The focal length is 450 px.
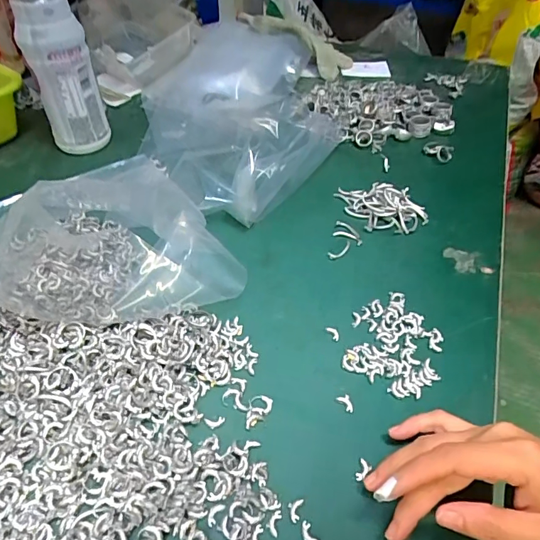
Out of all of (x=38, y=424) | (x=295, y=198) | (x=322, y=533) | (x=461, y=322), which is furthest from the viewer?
(x=295, y=198)

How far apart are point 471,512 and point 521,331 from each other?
1.17m

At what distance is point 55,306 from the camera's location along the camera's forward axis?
381 mm

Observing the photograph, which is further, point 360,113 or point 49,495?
point 360,113

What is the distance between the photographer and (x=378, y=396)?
0.33 metres

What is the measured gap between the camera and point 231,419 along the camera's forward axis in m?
0.32

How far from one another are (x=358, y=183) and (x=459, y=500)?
34.4cm

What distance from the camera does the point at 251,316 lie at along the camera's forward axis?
38.4cm

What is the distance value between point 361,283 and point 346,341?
0.07 meters

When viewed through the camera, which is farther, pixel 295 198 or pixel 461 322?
pixel 295 198

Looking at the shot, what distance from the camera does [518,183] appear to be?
5.367ft

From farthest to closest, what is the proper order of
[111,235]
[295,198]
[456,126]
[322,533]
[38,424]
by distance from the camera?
1. [456,126]
2. [295,198]
3. [111,235]
4. [38,424]
5. [322,533]

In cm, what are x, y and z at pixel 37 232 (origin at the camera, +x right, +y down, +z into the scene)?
(-22.7, -3.7, 44.2)

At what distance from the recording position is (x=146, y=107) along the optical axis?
24.98 inches

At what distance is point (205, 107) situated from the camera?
0.60m

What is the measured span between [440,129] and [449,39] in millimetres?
1169

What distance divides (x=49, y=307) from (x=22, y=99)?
41.7 cm

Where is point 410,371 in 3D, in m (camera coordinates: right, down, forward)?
(0.108, 0.078, 0.348)

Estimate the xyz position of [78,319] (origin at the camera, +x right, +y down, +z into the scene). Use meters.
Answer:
(-0.157, 0.041, 0.370)

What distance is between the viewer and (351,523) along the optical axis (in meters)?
0.28

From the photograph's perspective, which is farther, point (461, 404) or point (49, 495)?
point (461, 404)

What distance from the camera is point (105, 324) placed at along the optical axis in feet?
1.21

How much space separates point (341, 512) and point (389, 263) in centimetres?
22.5
